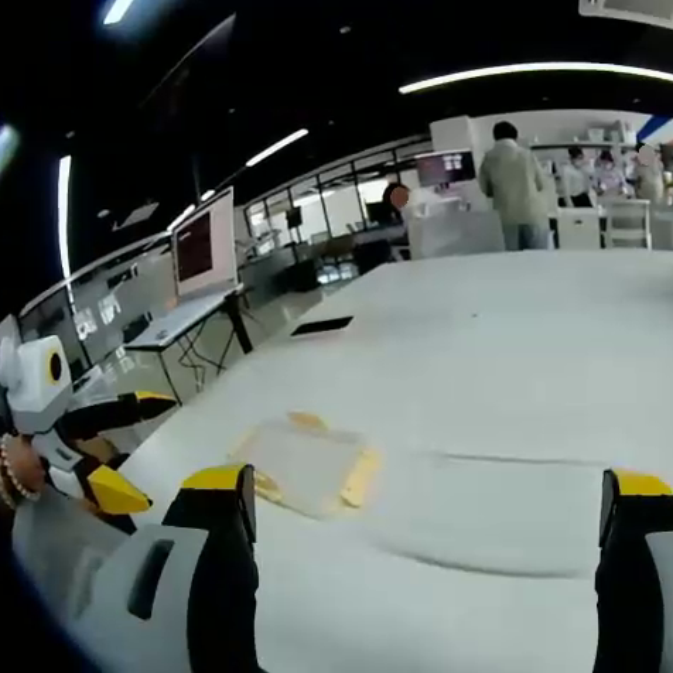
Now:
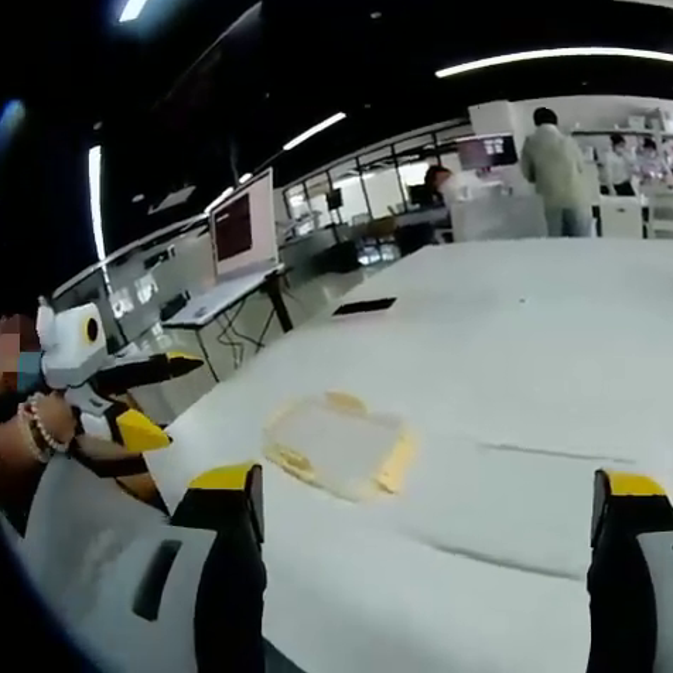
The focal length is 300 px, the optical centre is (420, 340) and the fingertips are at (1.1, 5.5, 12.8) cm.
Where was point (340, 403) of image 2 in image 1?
[302, 423]
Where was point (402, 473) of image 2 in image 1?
[365, 487]
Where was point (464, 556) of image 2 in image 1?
[432, 564]
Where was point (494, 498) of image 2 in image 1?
[458, 507]
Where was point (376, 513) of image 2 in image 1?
[343, 528]
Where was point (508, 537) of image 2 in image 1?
[474, 544]
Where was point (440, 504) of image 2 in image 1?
[405, 515]
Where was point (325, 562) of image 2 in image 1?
[297, 578]
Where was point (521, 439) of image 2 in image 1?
[482, 448]
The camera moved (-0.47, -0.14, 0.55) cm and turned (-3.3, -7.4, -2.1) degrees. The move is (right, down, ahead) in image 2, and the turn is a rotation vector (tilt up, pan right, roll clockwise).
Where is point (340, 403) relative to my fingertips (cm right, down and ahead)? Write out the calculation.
In image 1: (302, 423)
Lens distortion: small
Corrected for the turn = (302, 423) rotated by (3.3, 7.4, 2.1) degrees = (344, 398)
Disparity in y = 398 - 403 = -5 px, too small to triangulate
Depth by eye ~ 35.0 cm
Right of the camera ~ -9.8 cm
Down from the camera ~ 7.7 cm
From the fingertips = (right, down, depth) - fingertips = (-9.8, 7.7, 35.0) - (1.1, 5.5, 12.8) = (-10.9, 2.2, 22.2) cm
Between the fingers? no
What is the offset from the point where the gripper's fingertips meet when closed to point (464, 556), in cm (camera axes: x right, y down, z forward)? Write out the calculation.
In image 1: (432, 564)
Lens distortion: too large to triangulate
Depth by eye ~ 17.2 cm
Right of the camera ~ 3.1 cm
Down from the camera ~ 15.5 cm
From the fingertips = (right, down, depth) - fingertips = (3.1, 15.5, 17.2) - (1.1, 5.5, 12.8) = (2.0, 10.0, 4.4) cm
Between the fingers? no
